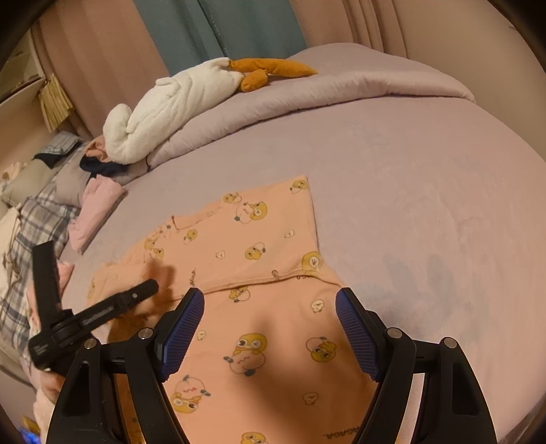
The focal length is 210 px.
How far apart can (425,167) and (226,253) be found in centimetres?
31.4

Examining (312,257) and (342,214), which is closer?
(312,257)

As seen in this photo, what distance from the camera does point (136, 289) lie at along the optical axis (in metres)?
0.18

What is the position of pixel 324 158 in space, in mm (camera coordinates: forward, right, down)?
(333, 85, -106)

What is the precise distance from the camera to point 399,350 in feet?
0.19

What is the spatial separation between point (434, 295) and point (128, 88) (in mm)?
1652

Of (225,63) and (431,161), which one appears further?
(225,63)

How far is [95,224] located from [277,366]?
622 millimetres

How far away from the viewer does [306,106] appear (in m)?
0.48

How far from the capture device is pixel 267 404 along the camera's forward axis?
13.0cm

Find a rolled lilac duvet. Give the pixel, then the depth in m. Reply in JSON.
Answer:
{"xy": [307, 92], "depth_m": 0.459}

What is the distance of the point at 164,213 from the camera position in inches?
15.16

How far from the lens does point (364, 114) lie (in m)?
0.41

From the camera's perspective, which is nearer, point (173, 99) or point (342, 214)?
point (342, 214)

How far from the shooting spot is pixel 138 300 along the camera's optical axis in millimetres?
178

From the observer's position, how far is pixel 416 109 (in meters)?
0.37

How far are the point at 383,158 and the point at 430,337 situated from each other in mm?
262

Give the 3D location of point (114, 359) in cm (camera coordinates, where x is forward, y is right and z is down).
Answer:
(5.3, -6.3, 5.3)
